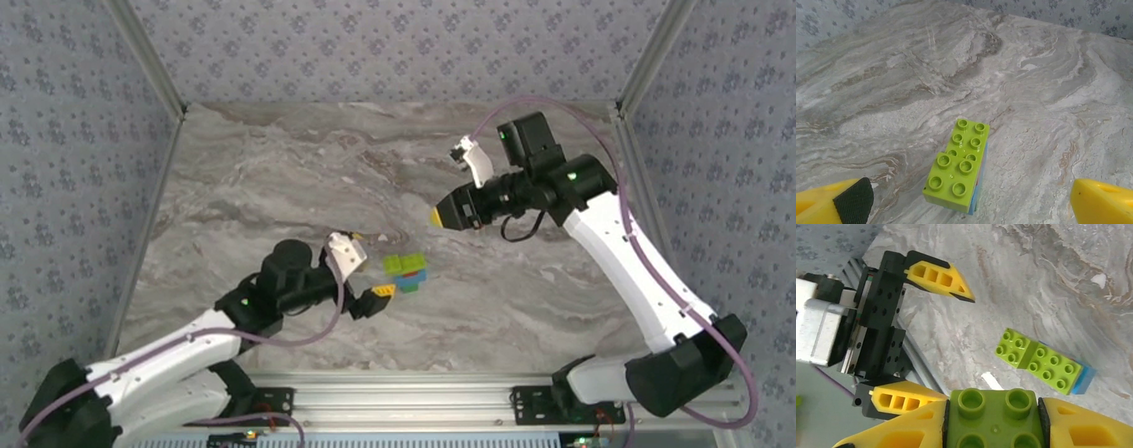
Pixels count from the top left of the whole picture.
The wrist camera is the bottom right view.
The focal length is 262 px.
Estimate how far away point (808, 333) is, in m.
0.163
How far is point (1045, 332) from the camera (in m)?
0.378
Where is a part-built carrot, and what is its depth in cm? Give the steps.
Position in the image: (1045, 362)
Endpoints: (1037, 377), (1051, 349)
Apparent size = sqrt((1051 - 1037)^2 + (377 - 349)^2) = 31 px
Actual size: about 3.1 cm
Depth = focal length * actual size / apparent size = 262 * 3.1 / 31 = 26.2 cm
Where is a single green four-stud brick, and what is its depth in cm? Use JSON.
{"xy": [994, 431], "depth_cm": 8.2}
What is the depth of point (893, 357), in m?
0.270
